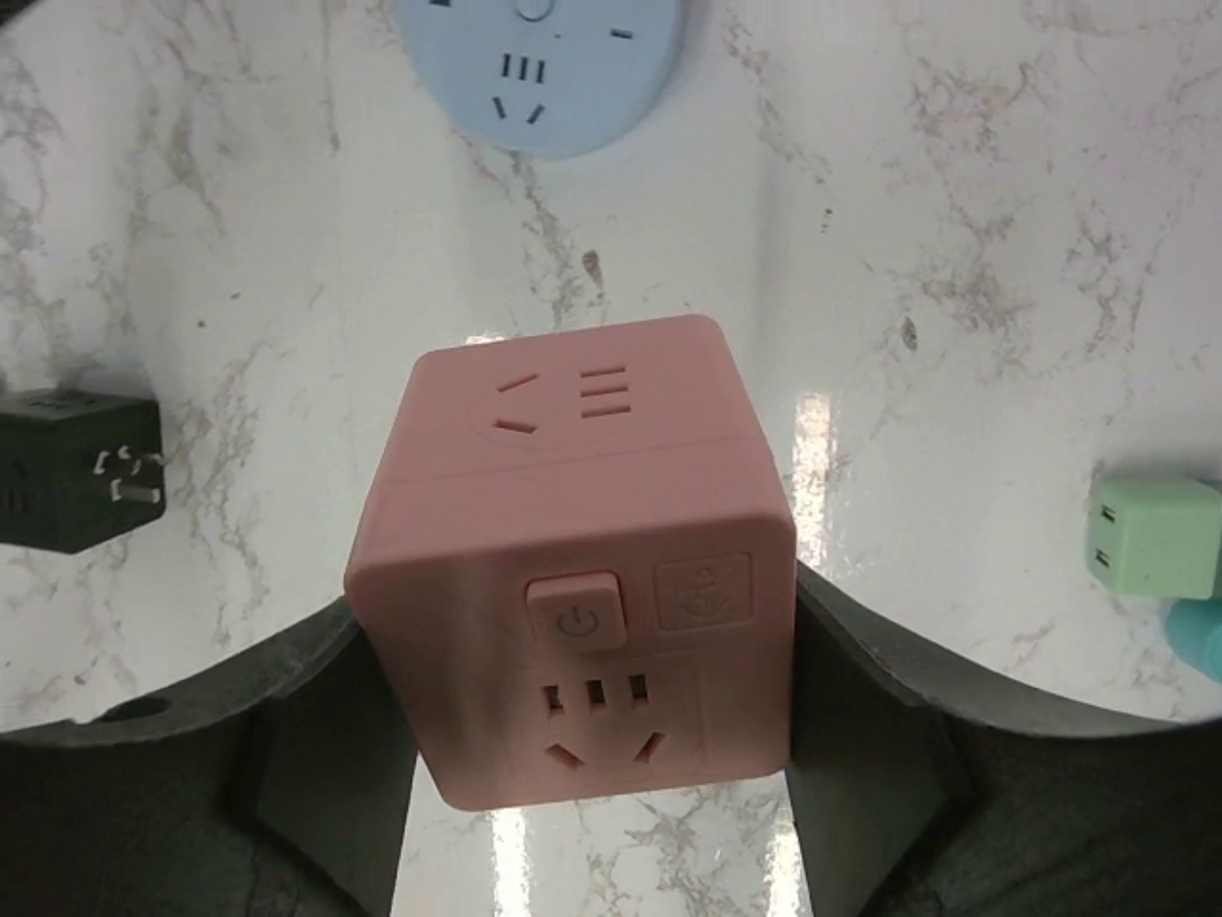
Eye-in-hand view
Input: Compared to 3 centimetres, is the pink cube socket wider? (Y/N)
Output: Y
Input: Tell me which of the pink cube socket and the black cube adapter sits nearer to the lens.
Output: pink cube socket
